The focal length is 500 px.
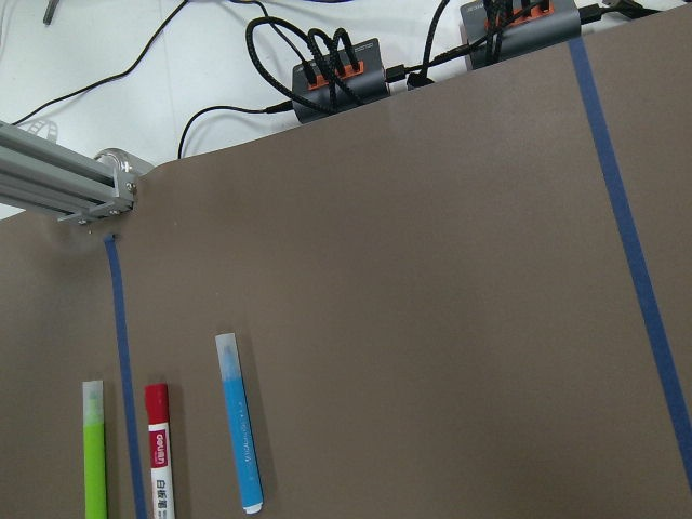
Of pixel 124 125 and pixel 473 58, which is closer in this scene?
pixel 473 58

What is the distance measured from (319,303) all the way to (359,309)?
0.032 meters

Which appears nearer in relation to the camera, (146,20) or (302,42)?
(302,42)

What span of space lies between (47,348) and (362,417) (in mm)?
298

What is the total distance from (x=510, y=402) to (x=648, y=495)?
95 millimetres

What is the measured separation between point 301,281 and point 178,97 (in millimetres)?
320

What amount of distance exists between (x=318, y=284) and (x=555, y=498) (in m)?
0.216

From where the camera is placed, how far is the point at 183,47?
0.586 meters

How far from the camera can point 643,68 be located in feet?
1.118

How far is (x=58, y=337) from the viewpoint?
44.8 centimetres

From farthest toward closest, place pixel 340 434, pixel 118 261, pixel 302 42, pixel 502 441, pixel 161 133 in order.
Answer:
1. pixel 161 133
2. pixel 302 42
3. pixel 118 261
4. pixel 340 434
5. pixel 502 441

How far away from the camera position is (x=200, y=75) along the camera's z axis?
0.573 meters

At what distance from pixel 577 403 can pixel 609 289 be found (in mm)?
78

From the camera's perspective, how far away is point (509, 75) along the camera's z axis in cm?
36.6

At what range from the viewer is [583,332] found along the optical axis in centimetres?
32.9

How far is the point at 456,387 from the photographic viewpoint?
347mm

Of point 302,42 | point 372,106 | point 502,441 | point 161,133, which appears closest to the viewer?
point 502,441

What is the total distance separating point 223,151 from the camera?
1.389 ft

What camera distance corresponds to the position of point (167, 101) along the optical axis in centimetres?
58.2

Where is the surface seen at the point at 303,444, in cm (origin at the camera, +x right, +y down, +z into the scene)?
(-3.2, 14.0, 37.2)

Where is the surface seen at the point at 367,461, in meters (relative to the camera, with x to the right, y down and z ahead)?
(0.015, 0.146, 0.358)

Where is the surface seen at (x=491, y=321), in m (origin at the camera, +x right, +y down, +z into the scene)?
(0.101, 0.044, 0.346)

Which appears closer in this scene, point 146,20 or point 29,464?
point 29,464
